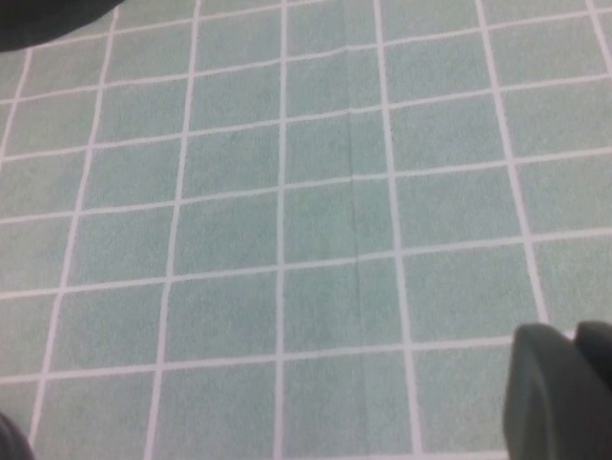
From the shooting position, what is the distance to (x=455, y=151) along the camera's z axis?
12.67 inches

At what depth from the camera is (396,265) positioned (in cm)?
29.7

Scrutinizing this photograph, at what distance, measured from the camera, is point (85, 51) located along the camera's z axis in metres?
0.409

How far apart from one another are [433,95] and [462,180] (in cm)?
5.1

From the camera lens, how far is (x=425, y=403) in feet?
0.866

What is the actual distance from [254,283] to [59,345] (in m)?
0.086

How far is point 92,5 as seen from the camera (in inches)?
16.66

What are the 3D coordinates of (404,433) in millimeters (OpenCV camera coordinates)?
(35, 72, 259)

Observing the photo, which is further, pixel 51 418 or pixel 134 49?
pixel 134 49

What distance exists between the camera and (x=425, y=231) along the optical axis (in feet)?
0.993

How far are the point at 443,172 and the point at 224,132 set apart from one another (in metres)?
0.108

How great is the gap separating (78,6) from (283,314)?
23.9cm

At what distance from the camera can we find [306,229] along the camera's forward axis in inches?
12.41

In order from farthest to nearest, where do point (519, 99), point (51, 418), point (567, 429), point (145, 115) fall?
point (145, 115), point (519, 99), point (51, 418), point (567, 429)

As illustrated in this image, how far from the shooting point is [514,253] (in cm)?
28.9

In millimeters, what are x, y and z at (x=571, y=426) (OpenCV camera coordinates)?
(29, 22, 82)

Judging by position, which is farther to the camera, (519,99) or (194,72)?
(194,72)

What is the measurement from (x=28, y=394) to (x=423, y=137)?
0.658 feet

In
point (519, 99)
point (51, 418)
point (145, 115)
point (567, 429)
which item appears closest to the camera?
point (567, 429)

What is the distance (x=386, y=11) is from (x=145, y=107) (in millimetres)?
132

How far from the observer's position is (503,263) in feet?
0.945

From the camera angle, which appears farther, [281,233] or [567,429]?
[281,233]

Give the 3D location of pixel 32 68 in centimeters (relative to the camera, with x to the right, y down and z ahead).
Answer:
(-15.2, -9.0, 41.0)
